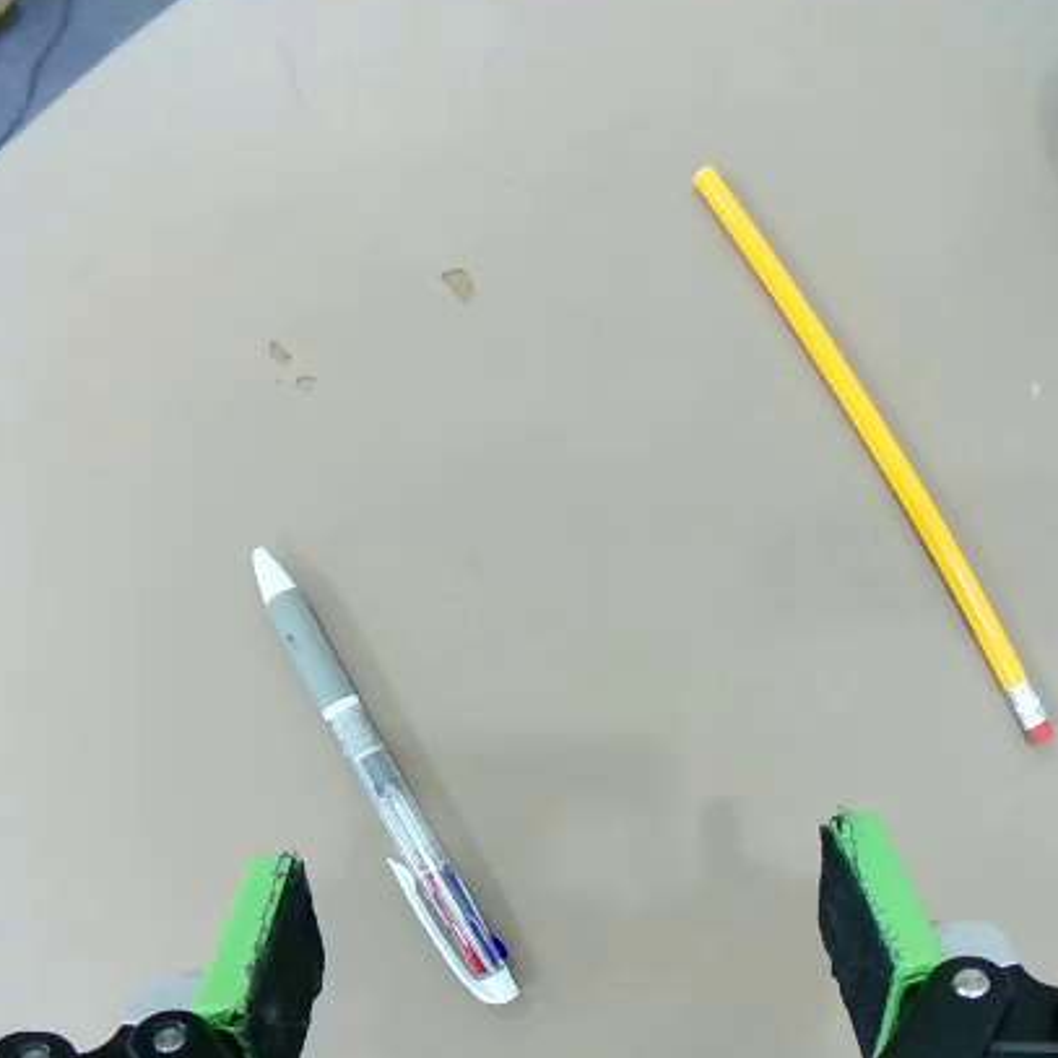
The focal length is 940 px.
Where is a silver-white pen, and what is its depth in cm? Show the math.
Position in the image: (375, 773)
Edges: (252, 563), (501, 1005)
Size in pixels = √((501 − 252)² + (1005 − 563)²) = 507 px
Physical size ≈ 14.1 cm
Depth = focal length × physical size ÷ size in pixels = 940 × 14.1 ÷ 507 = 26.1 cm
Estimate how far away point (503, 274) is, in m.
0.267
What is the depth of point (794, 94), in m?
0.259
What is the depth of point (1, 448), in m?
0.292
